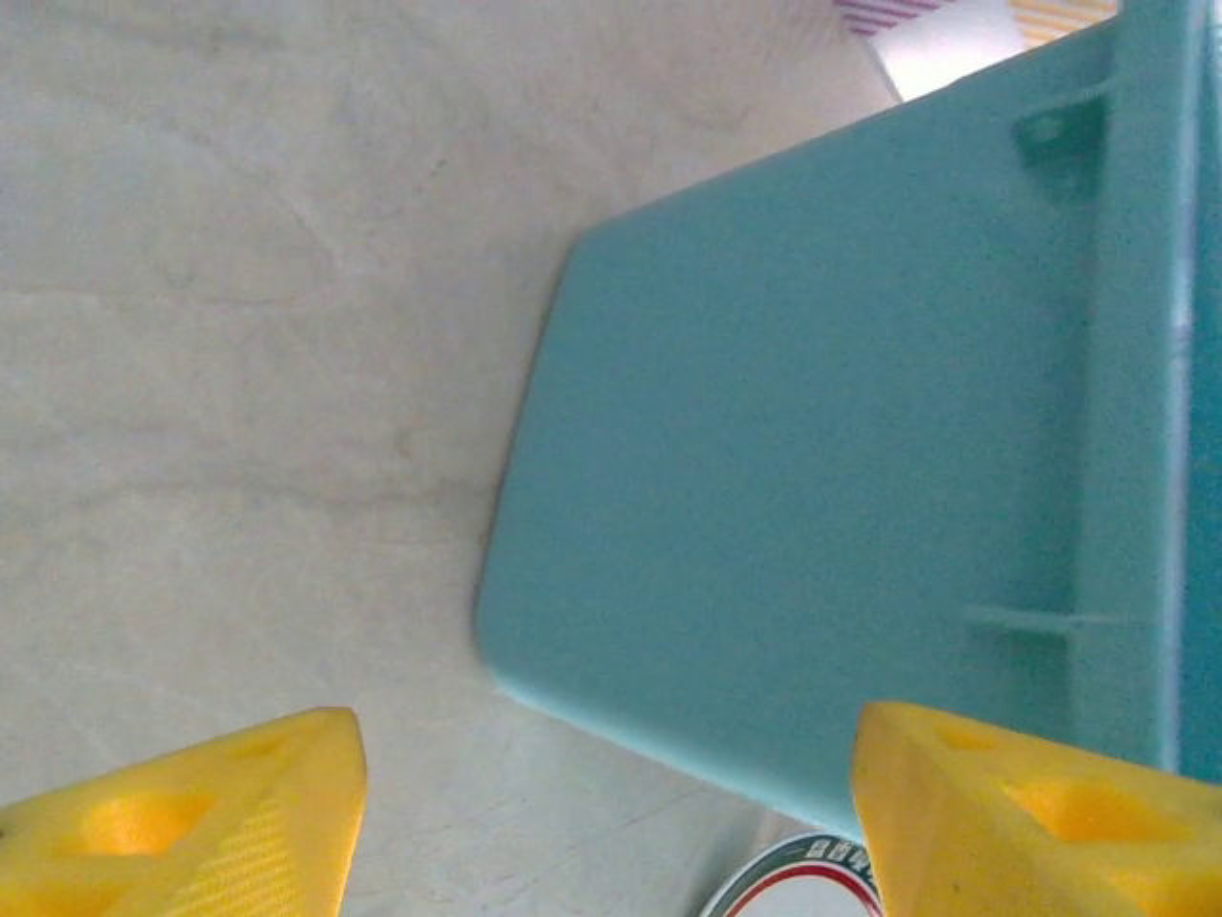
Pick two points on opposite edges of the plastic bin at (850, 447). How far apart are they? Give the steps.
Physical size ≈ 16.7 cm
Edges: (849, 128), (849, 830)
Apparent size = 830 − 128 = 702 px
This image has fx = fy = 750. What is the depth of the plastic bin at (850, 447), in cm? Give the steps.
Depth = focal length × physical size / apparent size = 750 × 16.7 / 702 = 17.8 cm
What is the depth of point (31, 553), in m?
0.155
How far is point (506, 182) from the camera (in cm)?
25.3
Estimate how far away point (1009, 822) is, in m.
0.062
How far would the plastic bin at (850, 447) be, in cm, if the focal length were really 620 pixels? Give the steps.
Depth = focal length × physical size / apparent size = 620 × 16.7 / 702 = 14.7 cm
